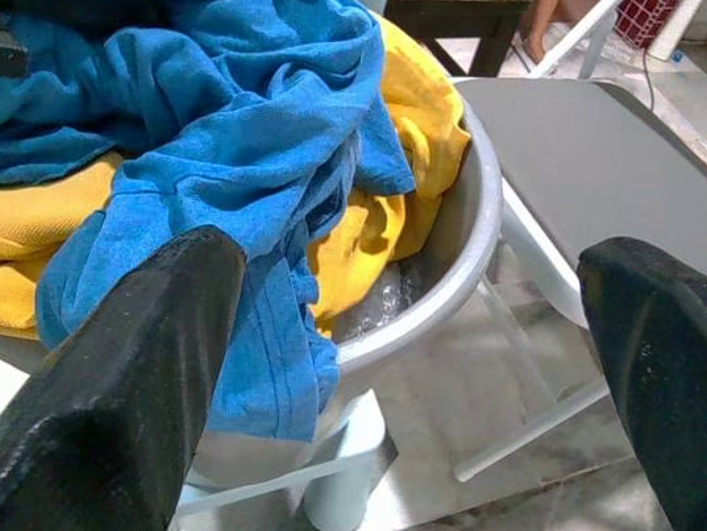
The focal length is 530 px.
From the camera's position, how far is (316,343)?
0.752 ft

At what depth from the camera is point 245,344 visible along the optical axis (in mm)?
215

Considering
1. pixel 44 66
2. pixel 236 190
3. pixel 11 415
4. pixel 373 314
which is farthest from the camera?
pixel 373 314

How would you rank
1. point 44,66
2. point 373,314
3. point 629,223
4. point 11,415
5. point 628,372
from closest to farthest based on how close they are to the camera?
point 11,415, point 628,372, point 44,66, point 373,314, point 629,223

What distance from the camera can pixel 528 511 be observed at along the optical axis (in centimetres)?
83.2

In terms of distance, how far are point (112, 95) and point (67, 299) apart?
0.107 m

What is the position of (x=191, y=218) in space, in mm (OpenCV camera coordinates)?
(-59, -17, 194)

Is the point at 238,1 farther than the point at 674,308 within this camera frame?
Yes

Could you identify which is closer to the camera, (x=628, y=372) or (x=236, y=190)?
(x=628, y=372)

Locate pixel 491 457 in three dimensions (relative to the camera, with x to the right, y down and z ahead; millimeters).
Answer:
(210, 292, 803)

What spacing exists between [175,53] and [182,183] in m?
0.073

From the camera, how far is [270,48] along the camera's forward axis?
0.250 metres

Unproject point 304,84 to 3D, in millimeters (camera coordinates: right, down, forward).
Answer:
(-21, -79, 228)

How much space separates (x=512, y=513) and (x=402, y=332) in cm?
71.9

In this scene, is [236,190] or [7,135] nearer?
[236,190]

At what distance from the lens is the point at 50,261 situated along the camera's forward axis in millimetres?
210

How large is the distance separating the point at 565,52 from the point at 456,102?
546mm

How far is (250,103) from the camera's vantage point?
0.223 metres

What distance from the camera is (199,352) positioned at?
0.083 metres

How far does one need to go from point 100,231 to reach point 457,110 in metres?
0.258

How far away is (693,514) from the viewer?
70 mm

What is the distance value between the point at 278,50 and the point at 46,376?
0.218 metres

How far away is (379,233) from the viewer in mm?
373
